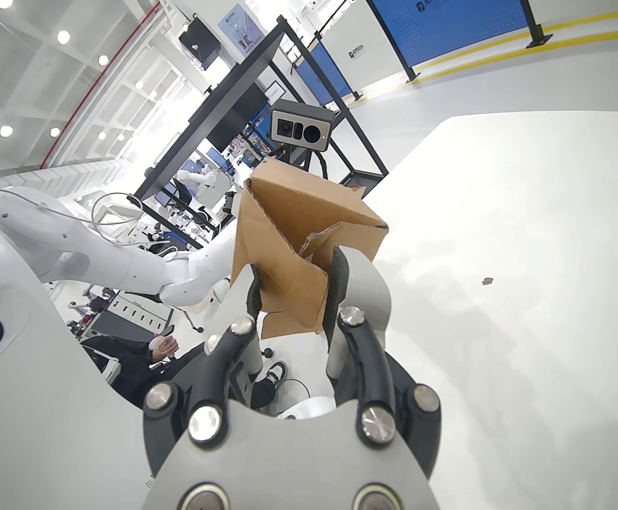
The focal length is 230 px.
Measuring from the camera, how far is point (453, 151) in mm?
503

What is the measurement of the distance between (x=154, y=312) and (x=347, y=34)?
3.676 meters

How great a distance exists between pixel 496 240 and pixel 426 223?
0.415ft

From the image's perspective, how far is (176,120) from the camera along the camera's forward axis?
453.6 cm

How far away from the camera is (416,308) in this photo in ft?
1.183

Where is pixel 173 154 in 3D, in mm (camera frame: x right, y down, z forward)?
(-402, -335, 742)

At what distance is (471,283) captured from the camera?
32.4cm

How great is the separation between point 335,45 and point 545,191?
3.451 m

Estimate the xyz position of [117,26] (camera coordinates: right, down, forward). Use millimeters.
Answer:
(-2955, -3847, 3415)

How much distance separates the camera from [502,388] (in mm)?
240

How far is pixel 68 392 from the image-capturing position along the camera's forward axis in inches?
8.75

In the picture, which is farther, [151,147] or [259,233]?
[151,147]

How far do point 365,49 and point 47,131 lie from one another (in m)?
5.228

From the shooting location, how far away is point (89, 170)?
4080 mm

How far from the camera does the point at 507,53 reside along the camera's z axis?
1.519 metres

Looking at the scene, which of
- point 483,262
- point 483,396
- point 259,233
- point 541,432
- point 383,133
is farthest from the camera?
point 383,133

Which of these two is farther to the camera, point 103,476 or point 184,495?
point 103,476

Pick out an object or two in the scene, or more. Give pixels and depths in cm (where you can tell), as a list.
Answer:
- small brown scrap [486,281]: 31.2 cm
- carton [300,216]: 13.4 cm
- black-framed screen [239,108]
- table [506,194]: 35.9 cm
